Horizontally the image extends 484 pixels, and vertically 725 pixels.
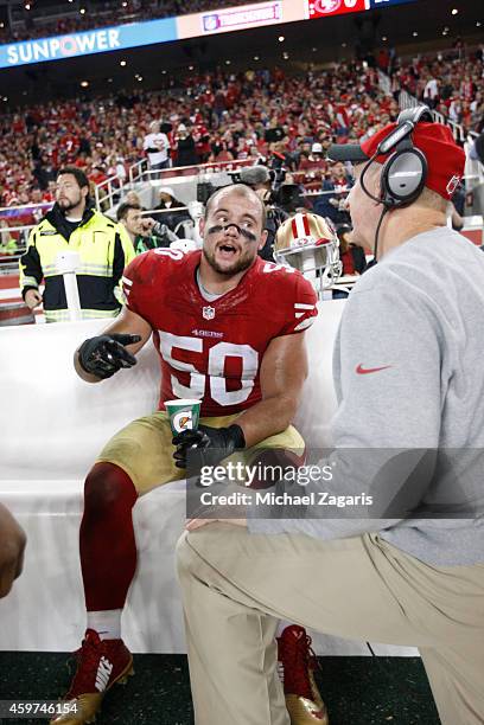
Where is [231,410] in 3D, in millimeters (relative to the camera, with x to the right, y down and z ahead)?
(-31, 148, 2162)

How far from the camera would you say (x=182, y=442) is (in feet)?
5.38

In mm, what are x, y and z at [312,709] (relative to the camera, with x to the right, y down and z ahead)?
(161, 792, 1603)

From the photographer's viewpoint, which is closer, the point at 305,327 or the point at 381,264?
the point at 381,264

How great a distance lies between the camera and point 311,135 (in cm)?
1496

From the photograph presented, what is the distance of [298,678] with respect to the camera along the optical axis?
166 centimetres

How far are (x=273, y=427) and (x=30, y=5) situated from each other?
83.1ft

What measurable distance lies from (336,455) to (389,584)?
0.23 meters

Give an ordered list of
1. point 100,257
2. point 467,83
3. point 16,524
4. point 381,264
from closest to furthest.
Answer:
point 16,524, point 381,264, point 100,257, point 467,83

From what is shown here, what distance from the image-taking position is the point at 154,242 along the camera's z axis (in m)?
5.04

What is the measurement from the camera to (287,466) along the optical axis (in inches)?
53.6

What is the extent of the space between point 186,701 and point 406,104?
15833mm

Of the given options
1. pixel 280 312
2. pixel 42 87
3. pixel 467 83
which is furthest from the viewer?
pixel 42 87

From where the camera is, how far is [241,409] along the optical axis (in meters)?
2.16

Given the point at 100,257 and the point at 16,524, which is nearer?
the point at 16,524

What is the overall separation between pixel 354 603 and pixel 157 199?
11.4m

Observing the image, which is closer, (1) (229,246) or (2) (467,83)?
(1) (229,246)

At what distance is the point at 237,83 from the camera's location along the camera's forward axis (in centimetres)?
2028

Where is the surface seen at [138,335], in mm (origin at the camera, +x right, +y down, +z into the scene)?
(-304, -78, 2057)

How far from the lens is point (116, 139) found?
17938 mm

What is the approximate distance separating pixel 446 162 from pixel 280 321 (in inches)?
36.4

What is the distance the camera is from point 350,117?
15.1m

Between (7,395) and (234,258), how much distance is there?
998 millimetres
